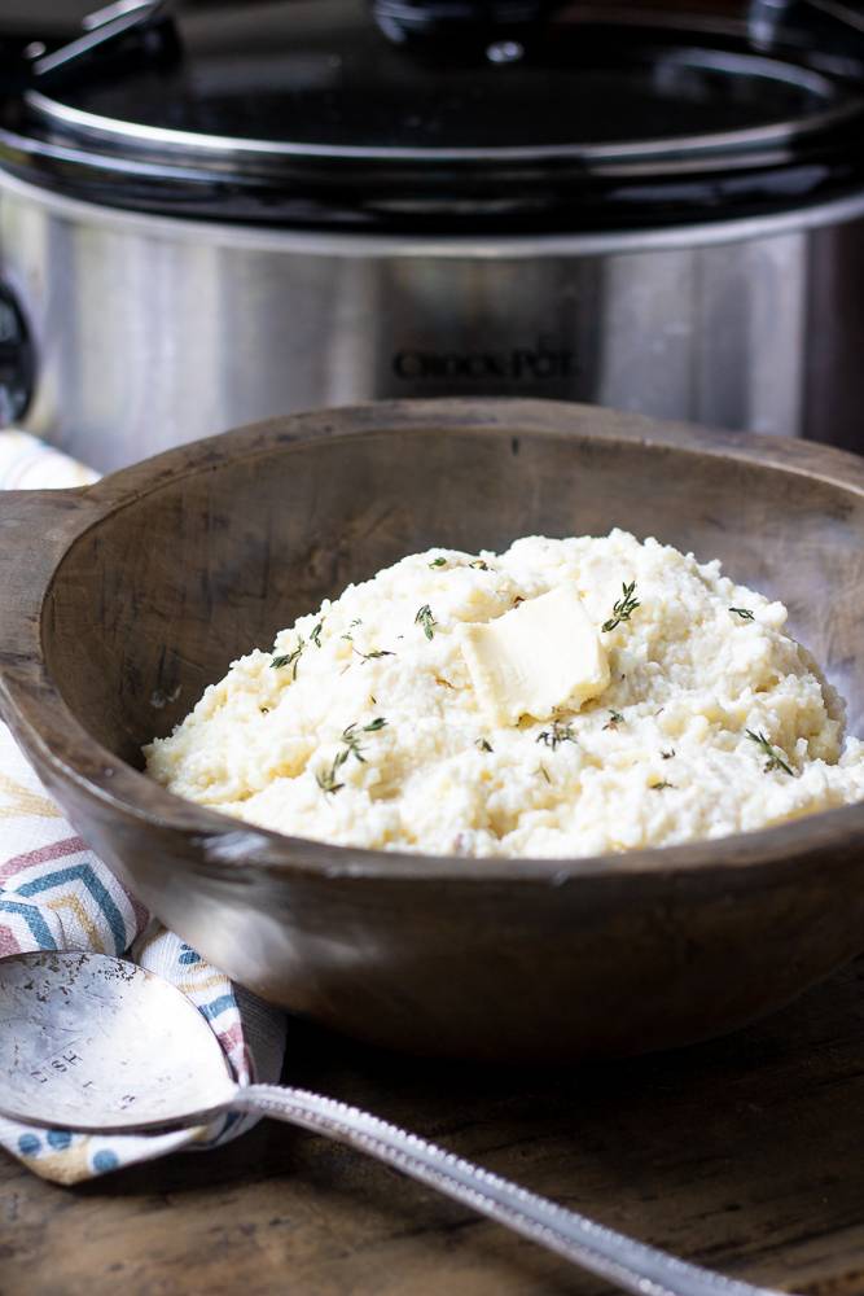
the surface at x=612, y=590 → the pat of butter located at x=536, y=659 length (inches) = 1.7
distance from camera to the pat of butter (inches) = 24.5
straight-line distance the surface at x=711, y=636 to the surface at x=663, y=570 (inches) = 1.0
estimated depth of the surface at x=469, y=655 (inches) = 24.5
